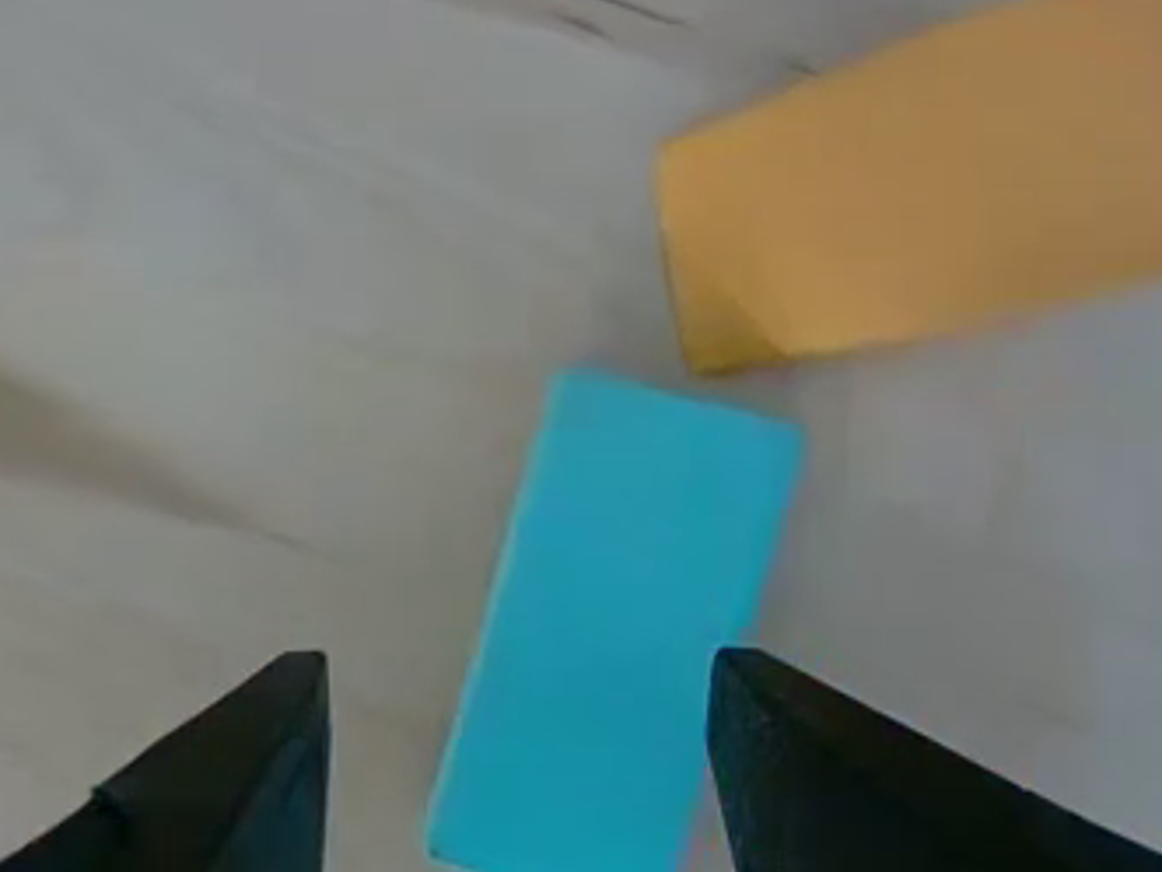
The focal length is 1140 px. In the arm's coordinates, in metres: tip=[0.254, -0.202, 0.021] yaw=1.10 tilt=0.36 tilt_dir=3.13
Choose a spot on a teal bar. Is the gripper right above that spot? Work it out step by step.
Teal bar: pixel (610, 642)
Where the gripper would land: (549, 674)
Error right in the image ~ 0.007 m
Error up in the image ~ 0.004 m
Image right, in the arm's axes = (cos(yaw), sin(yaw)) = (cos(1.10), sin(1.10)) = (0.454, 0.891)
Image up, in the arm's axes = (-sin(yaw), cos(yaw)) = (-0.891, 0.454)
Move = error right * image right + error up * image up = 0.007 * (0.454, 0.891) + 0.004 * (-0.891, 0.454) = (0.000, 0.008) m
Target = tip + move = (0.254, -0.202) + (0.000, 0.008) = (0.254, -0.194) m
Length of the move = sqrt(0.000**2 + 0.008**2) = 0.008 m
Lined up (within 0.02 m)? 0.008 < 0.02, so yes
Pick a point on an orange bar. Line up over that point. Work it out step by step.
Orange bar: pixel (943, 159)
Where the gripper would land: (549, 674)
Error right in the image ~ 0.041 m
Error up in the image ~ 0.054 m
Image right, in the arm's axes = (cos(yaw), sin(yaw)) = (cos(1.10), sin(1.10)) = (0.454, 0.891)
Image up, in the arm's axes = (-sin(yaw), cos(yaw)) = (-0.891, 0.454)
Move = error right * image right + error up * image up = 0.041 * (0.454, 0.891) + 0.054 * (-0.891, 0.454) = (-0.029, 0.061) m
Target = tip + move = (0.254, -0.202) + (-0.029, 0.061) = (0.225, -0.141) m
Length of the move = sqrt((-0.029)**2 + 0.061**2) = 0.068 m
Lined up before moving (within 0.02 m)? 0.068 >= 0.02, so no
